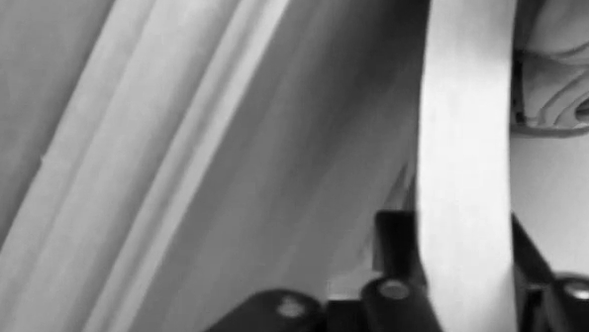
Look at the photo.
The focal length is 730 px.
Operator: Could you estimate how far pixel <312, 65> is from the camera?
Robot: Approximately 18.7 cm.
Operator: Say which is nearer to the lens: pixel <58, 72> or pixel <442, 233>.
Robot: Pixel <442, 233>.
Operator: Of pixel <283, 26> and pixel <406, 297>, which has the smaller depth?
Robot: Pixel <406, 297> is closest.
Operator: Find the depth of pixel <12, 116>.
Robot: Around 16.9 cm.
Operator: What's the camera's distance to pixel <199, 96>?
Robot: Roughly 15.9 cm from the viewpoint.
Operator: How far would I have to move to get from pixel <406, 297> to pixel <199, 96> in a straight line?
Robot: approx 6.5 cm
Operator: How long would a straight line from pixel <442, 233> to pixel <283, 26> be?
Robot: That's roughly 5.8 cm.
